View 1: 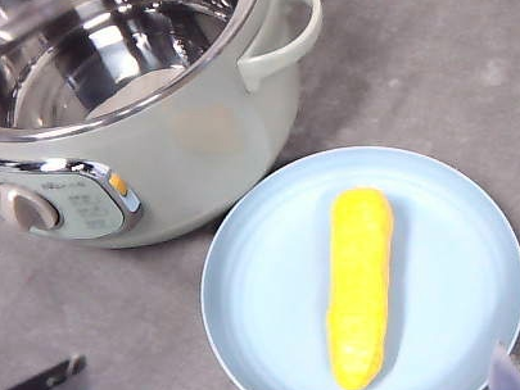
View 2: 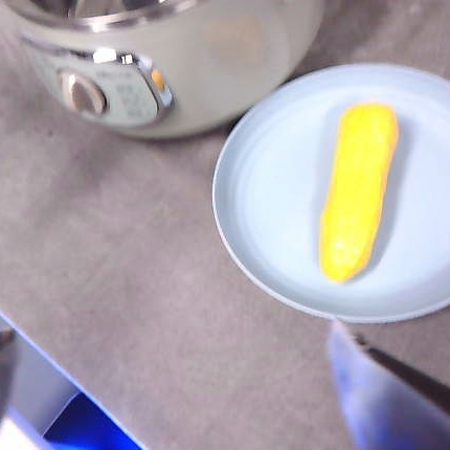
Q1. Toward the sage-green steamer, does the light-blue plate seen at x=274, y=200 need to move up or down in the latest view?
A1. up

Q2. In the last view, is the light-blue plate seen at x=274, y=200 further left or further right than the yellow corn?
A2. left

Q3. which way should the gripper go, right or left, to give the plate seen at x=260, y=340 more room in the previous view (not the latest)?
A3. right

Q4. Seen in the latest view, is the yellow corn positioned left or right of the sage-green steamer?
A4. right

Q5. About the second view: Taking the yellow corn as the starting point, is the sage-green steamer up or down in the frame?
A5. up

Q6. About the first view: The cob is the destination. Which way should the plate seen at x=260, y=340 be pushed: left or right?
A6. right

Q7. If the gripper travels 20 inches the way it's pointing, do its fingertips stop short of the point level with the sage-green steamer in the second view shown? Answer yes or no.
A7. no

